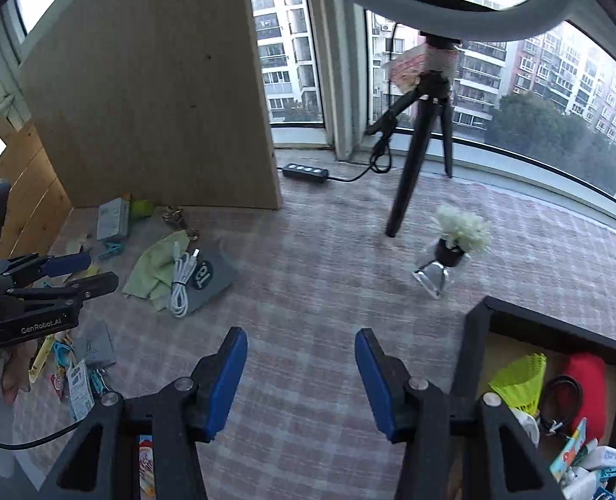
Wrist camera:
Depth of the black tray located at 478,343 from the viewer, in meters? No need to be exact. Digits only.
0.18
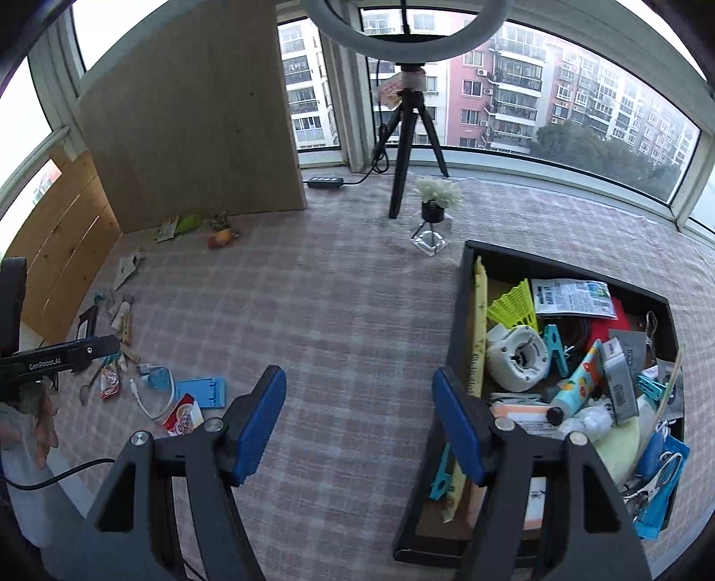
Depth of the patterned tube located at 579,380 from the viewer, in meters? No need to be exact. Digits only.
0.17
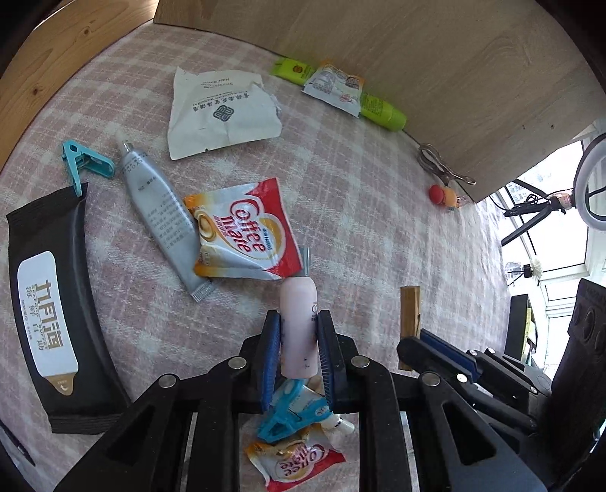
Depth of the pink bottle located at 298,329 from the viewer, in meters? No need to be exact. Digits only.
0.11
